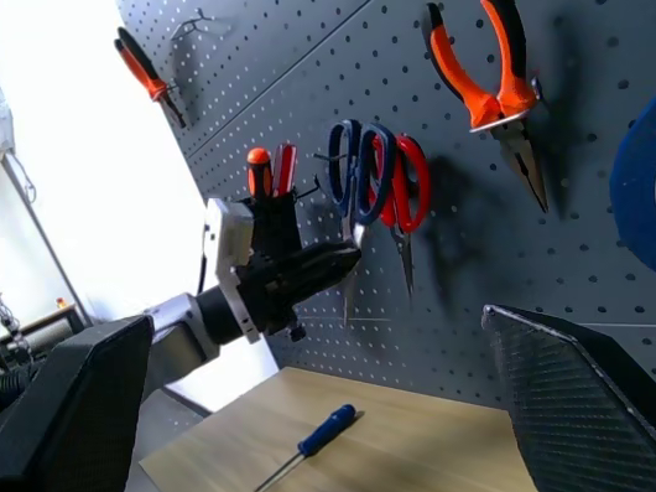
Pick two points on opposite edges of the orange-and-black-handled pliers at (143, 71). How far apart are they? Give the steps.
Real size: about 16.5 cm
Opposite edges: (117, 33), (182, 127)
Apparent size = sqrt((182 - 117)^2 + (127 - 33)^2) = 114 px
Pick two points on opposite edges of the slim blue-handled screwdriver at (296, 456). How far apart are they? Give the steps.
Real size: about 14.9 cm
Opposite edges: (255, 491), (354, 408)
Apparent size = sqrt((354 - 255)^2 + (491 - 408)^2) = 129 px
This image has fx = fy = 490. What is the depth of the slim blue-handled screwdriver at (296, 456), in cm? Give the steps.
Distance from the camera = focal length * real size / apparent size = 490 * 14.9 / 129 = 56.6 cm
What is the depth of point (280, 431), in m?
0.649
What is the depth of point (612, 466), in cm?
6.6
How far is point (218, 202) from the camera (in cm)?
36.1
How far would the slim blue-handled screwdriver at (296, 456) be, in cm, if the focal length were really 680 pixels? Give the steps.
Distance from the camera = focal length * real size / apparent size = 680 * 14.9 / 129 = 78.5 cm
